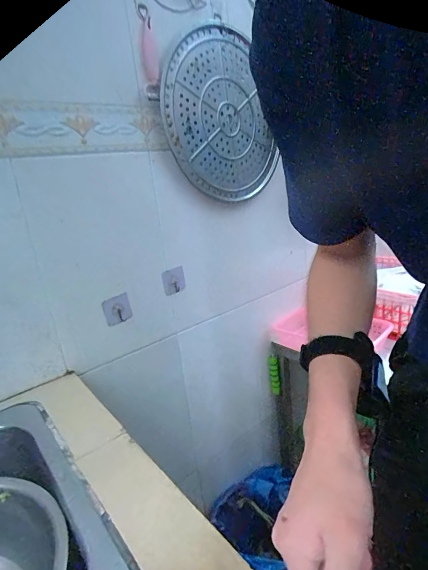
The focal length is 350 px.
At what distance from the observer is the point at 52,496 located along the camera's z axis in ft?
1.38

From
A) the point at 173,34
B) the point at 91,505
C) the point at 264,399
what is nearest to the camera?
the point at 91,505

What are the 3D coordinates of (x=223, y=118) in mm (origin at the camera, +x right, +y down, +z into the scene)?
(21, -374, 788)

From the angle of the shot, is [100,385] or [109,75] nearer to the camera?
[109,75]

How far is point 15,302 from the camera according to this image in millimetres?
567

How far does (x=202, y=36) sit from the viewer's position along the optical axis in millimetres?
723

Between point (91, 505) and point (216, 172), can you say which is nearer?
point (91, 505)

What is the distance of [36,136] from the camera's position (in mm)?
564

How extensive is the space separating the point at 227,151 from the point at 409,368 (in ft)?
2.04

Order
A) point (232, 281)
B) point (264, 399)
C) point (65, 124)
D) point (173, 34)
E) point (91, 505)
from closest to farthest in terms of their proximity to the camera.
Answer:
point (91, 505) → point (65, 124) → point (173, 34) → point (232, 281) → point (264, 399)

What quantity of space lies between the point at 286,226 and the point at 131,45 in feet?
1.96

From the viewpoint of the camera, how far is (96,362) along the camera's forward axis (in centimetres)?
69.4

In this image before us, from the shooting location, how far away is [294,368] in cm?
108.4

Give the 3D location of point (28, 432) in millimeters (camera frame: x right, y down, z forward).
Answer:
(-272, 216, 516)

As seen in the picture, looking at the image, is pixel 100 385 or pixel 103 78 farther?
pixel 100 385

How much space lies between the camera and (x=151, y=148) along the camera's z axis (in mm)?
706

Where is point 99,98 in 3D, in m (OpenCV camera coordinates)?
(-0.207, -0.337, 0.636)

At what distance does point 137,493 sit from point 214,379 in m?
0.55

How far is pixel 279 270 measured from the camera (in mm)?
1033

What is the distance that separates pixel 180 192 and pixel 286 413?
74.8 centimetres

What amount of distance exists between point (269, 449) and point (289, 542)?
0.87m

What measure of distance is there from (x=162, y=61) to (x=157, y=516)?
2.427 ft

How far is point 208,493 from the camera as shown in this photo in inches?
37.81
